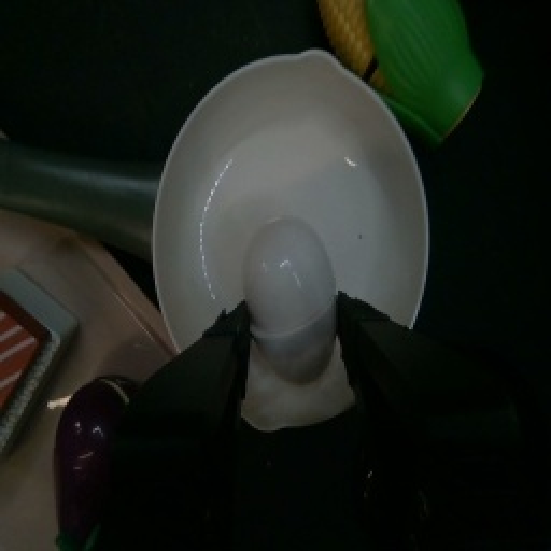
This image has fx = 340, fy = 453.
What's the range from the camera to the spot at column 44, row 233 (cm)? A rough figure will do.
21 centimeters
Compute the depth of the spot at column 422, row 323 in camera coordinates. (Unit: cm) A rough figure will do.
20 centimeters
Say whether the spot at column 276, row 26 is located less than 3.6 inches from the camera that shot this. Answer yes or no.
no
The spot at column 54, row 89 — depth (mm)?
202 millimeters
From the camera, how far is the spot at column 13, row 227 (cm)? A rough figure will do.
21 centimeters
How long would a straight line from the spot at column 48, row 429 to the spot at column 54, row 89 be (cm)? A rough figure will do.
16 centimeters
